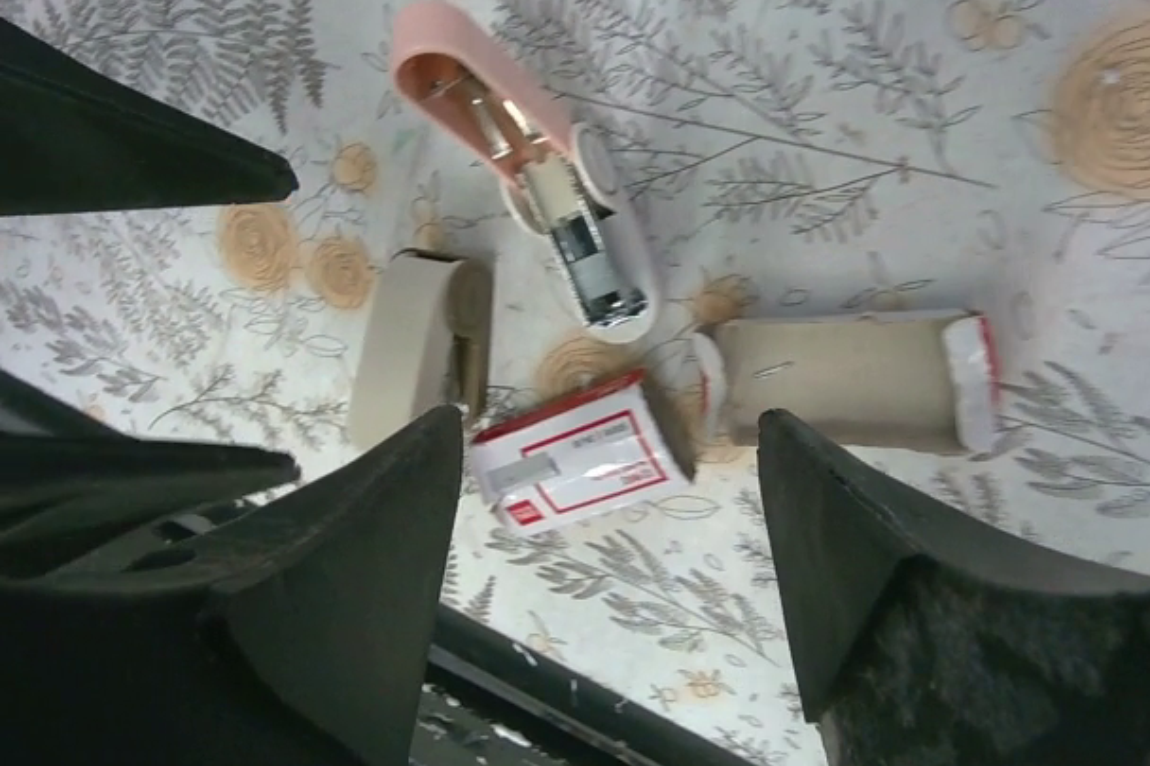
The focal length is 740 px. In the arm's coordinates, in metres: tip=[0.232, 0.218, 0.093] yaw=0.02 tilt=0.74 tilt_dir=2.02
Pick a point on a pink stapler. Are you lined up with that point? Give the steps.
Pink stapler: at (560, 188)
Spot straight below the gripper: (704, 346)
Gap right in the picture ≈ -0.041 m
Gap up in the picture ≈ 0.046 m
Picture right, in the arm's axes = (cos(yaw), sin(yaw)) = (cos(0.02), sin(0.02)) = (1.000, 0.020)
Picture up, in the arm's axes = (-sin(yaw), cos(yaw)) = (-0.020, 1.000)
Move = gap right * picture right + gap up * picture up = -0.041 * (1.000, 0.020) + 0.046 * (-0.020, 1.000) = (-0.042, 0.045) m
Target = tip + move = (0.232, 0.218) + (-0.042, 0.045) = (0.190, 0.263) m
Length of the move = sqrt((-0.042)^2 + 0.045^2) = 0.062 m
Lined up (within 0.02 m)? 0.062 >= 0.02, so no
